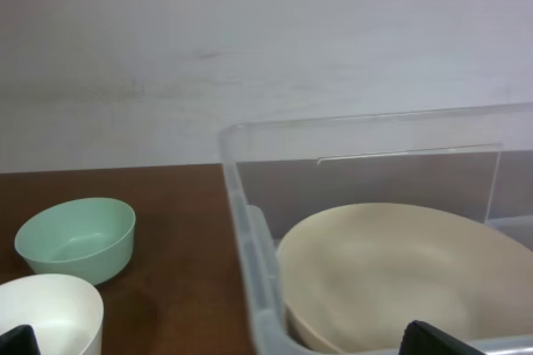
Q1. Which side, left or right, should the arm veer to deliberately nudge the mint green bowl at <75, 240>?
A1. left

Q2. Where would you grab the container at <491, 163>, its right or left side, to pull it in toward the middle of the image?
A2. left

